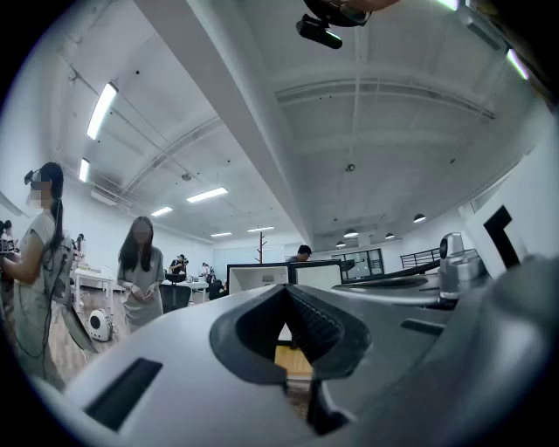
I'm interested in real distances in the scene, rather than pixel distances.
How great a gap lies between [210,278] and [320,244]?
5.207 m

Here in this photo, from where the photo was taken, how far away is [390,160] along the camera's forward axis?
8.560ft

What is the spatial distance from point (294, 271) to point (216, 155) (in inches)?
121.05

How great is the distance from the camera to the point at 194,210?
15.599ft

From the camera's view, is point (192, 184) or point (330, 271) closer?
point (330, 271)

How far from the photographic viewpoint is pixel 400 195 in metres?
3.836

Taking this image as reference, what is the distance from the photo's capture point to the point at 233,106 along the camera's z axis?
671 millimetres

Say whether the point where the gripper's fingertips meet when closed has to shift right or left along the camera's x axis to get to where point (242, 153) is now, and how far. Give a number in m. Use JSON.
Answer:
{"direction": "left", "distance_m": 0.871}

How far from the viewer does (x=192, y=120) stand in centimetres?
160.2

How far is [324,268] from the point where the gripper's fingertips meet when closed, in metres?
0.728

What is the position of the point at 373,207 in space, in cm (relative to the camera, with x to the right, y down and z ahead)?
(365.5, -59.0, 459.4)

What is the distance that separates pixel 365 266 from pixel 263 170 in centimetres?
654.0

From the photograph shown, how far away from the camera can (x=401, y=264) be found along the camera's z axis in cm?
524.7

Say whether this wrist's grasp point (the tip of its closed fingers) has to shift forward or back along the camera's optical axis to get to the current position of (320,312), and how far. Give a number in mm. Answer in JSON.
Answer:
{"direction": "back", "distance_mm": 48}

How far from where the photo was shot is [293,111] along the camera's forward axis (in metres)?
1.825

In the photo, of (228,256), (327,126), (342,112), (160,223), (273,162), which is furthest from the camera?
(228,256)

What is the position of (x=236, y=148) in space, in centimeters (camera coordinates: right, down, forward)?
(-96.4, -157.8, 253.4)

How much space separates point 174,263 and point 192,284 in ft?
3.331

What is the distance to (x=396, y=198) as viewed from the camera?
13.246 ft

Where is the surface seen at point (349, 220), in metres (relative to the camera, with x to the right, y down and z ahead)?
(3.069, -0.078, 5.508)

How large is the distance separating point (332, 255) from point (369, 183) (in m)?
3.791

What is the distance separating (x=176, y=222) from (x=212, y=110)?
15.808 ft

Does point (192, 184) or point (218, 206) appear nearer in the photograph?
point (192, 184)

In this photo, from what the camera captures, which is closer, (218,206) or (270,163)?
(270,163)

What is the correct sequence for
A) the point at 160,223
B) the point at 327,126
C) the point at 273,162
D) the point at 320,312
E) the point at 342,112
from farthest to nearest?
the point at 160,223
the point at 327,126
the point at 342,112
the point at 273,162
the point at 320,312

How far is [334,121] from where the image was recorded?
1.969 meters

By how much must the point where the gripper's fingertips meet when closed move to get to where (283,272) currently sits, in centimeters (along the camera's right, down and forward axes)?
(0.8, 30.4, 78.1)
